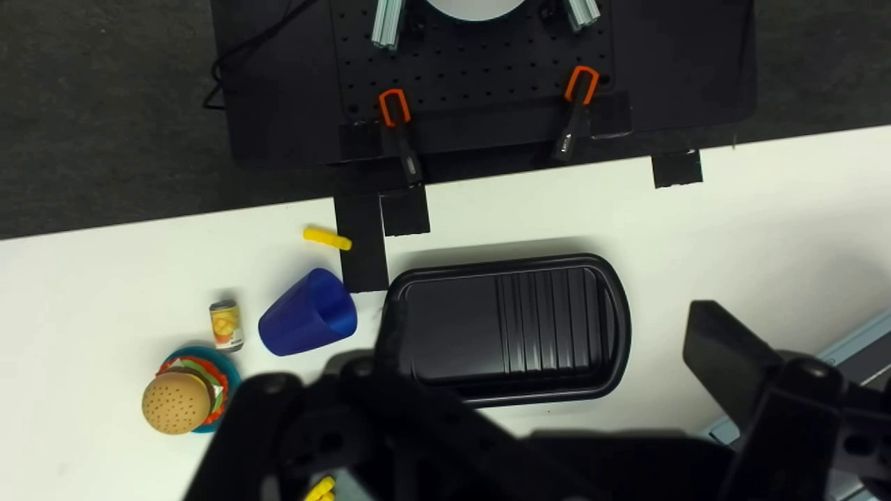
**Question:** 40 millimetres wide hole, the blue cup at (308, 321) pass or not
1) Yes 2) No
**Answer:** 2

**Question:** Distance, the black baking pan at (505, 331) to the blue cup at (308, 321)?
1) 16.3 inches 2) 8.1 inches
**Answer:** 2

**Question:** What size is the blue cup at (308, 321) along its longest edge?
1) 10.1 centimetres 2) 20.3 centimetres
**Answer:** 1

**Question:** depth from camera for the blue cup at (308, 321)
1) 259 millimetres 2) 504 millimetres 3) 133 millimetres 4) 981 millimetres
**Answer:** 2

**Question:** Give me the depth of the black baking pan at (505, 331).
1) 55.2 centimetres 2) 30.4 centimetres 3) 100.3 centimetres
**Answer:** 1

